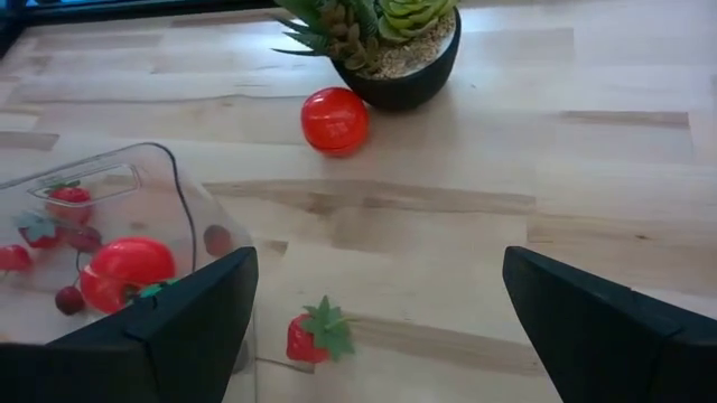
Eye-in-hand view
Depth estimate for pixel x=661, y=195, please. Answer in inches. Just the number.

9.4

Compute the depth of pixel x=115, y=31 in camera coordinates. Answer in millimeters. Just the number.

481

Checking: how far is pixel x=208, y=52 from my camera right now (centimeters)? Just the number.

41.4

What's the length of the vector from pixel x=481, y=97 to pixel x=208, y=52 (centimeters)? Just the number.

30.7

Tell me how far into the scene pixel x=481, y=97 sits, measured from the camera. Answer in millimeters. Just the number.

303

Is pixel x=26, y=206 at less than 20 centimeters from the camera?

no

